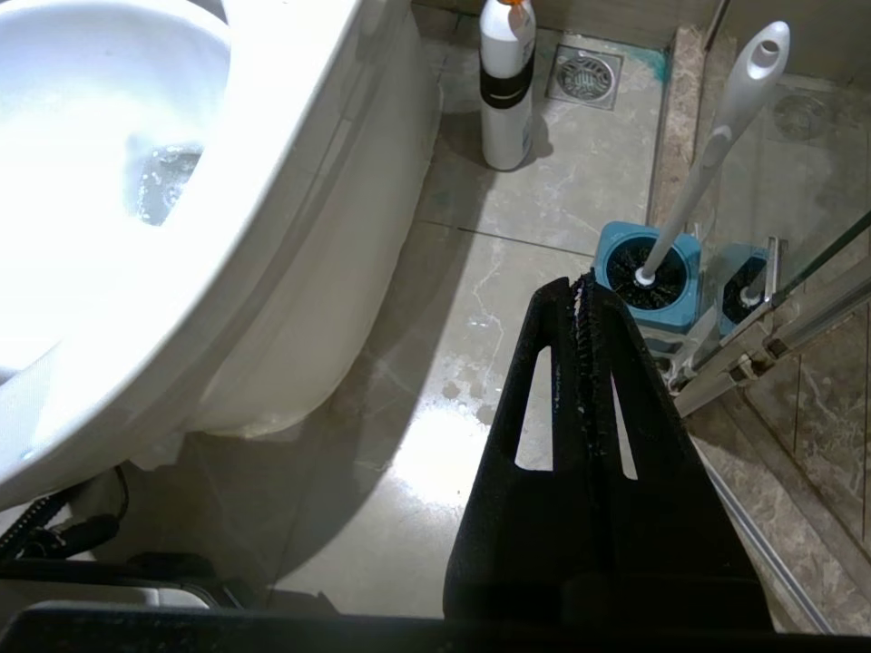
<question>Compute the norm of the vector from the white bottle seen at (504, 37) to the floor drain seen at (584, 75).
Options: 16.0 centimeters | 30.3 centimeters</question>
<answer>30.3 centimeters</answer>
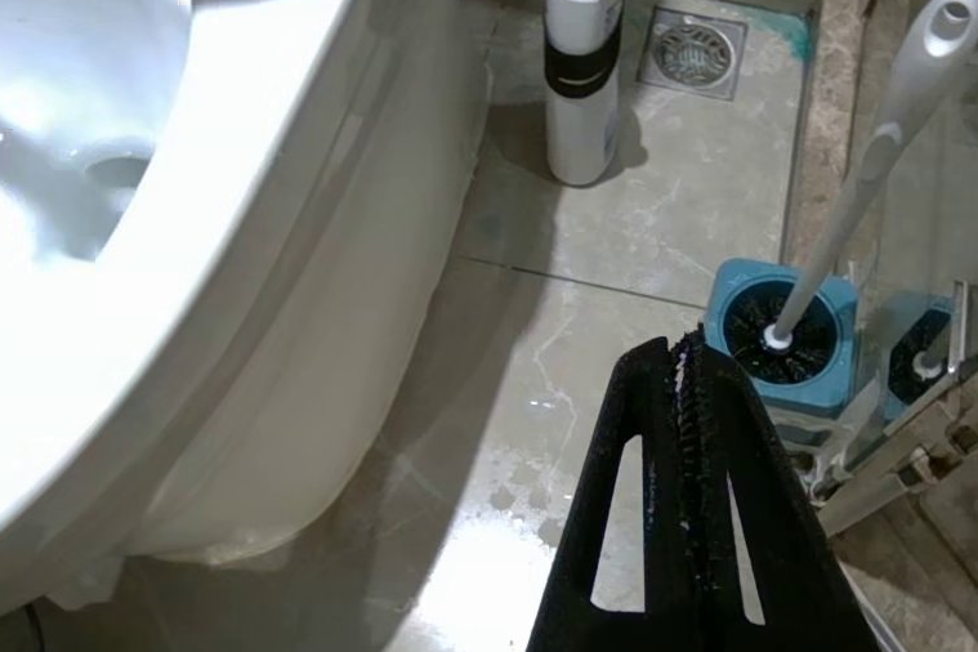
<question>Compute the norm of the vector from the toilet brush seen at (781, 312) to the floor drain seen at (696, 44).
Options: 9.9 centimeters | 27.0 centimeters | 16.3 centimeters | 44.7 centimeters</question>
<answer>44.7 centimeters</answer>
